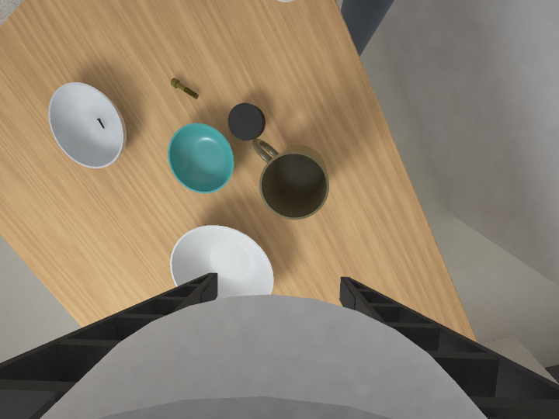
Depth reading at the mug at [292, 180]? Measure in m. Number only.
0.394

How far into the scene is the bolt at [183, 88], counting from the camera? Measure in m. Number only.
0.367

i need the depth for the bowl at [200, 158]
Measure in m. Number only.
0.404

Please give distance of the bowl at [200, 158] from the bolt at [183, 88]. Measure in m. Number only.
0.106

Next: the cap at [246, 122] or pixel [102, 299], which is closer to the camera?
cap at [246, 122]

What depth would a depth sensor at the camera report for pixel [332, 287]? Measure in m. Number only.
0.451

how far away is pixel [293, 39] from the camera in this shot
Measure in m. Number only.
0.335

Compute the norm of the vector from pixel [530, 37] to the mug at [292, 180]. Measure in m. Number only.
0.540

